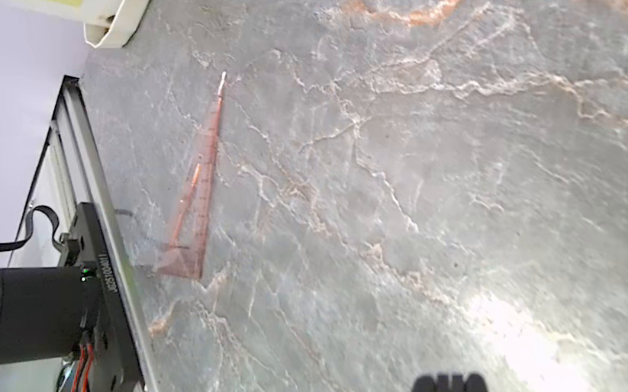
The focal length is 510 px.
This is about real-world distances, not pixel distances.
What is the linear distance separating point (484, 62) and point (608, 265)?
0.078 metres

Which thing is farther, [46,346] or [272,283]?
[46,346]

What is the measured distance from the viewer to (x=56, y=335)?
1.496ft

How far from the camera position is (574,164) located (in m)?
0.142

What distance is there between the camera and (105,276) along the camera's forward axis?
46.7cm

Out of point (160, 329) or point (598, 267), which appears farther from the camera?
point (160, 329)

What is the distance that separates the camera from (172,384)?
1.161 ft

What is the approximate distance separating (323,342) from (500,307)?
0.308 ft

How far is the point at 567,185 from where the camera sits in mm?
144

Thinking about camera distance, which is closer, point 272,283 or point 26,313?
point 272,283

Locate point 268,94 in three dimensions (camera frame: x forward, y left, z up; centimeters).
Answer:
(29.7, 2.3, 5.4)

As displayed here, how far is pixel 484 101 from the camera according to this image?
0.172 metres

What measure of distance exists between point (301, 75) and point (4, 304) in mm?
291

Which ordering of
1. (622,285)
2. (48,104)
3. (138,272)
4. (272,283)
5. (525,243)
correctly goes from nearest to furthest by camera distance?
1. (622,285)
2. (525,243)
3. (272,283)
4. (138,272)
5. (48,104)

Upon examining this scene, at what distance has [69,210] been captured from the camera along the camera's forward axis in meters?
0.601

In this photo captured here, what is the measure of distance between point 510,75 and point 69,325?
1.317ft

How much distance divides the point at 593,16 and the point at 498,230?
7.1cm

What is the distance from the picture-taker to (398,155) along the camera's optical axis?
0.206m

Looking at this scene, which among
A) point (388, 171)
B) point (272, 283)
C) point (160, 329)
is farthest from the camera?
point (160, 329)

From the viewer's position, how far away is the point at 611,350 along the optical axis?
0.132m

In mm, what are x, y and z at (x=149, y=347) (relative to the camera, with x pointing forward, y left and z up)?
(390, 100, -89)

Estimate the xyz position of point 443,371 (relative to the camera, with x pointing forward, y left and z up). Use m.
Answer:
(0.180, -0.046, -0.055)

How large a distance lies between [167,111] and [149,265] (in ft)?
0.341
